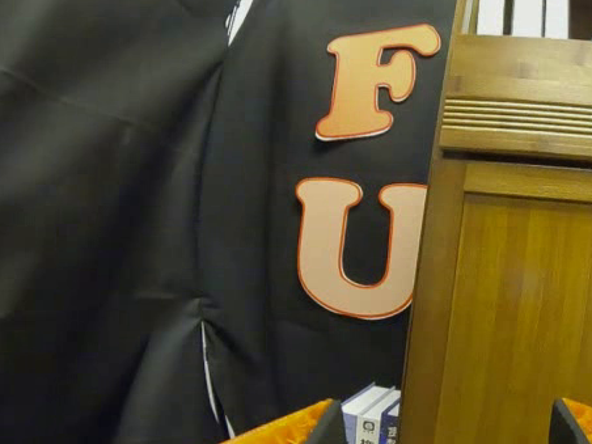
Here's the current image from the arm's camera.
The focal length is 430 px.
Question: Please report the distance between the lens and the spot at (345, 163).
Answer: 33.3 inches

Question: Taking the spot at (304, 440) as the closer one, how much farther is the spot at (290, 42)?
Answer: 33.3 inches

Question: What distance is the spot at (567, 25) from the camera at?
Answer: 15.2 inches

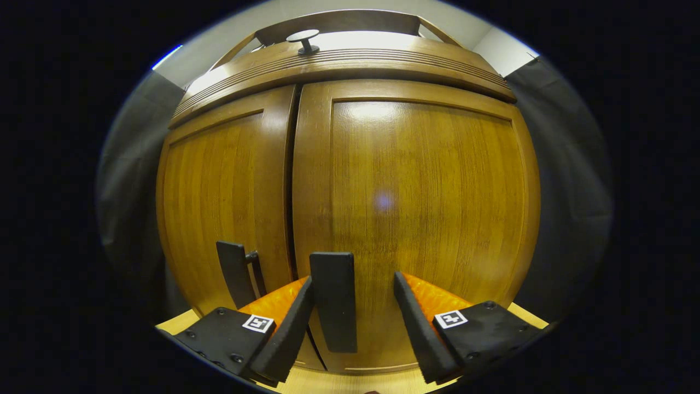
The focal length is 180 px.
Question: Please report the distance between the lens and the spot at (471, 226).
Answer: 4.8 inches

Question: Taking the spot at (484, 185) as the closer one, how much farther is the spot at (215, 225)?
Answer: 0.8 inches

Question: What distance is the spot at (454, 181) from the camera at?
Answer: 4.8 inches

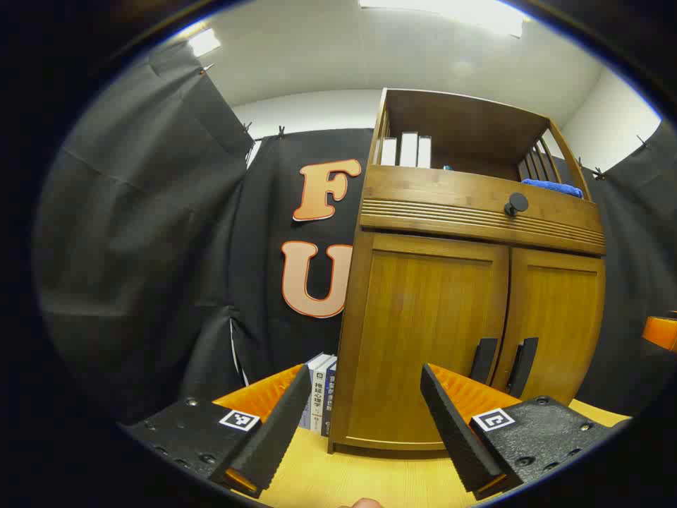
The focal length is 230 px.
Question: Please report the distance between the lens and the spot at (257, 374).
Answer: 32.2 inches

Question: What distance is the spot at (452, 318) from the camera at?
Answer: 12.7 inches

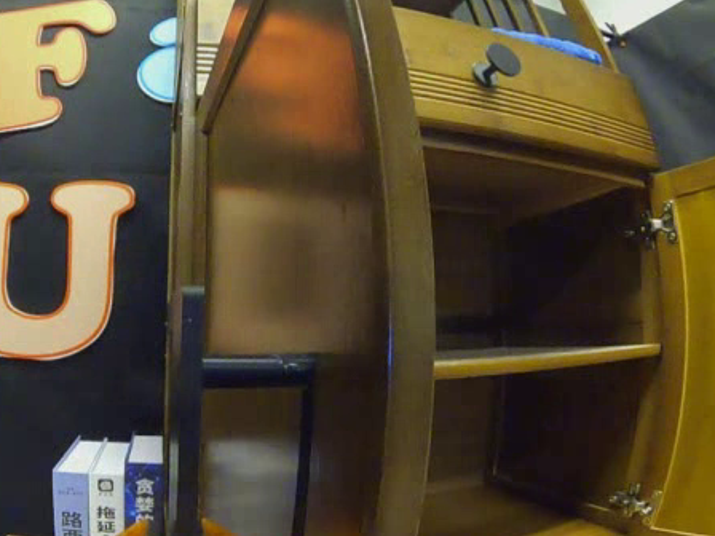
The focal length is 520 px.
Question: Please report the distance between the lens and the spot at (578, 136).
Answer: 19.8 inches

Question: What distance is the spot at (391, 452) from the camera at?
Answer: 4.6 inches

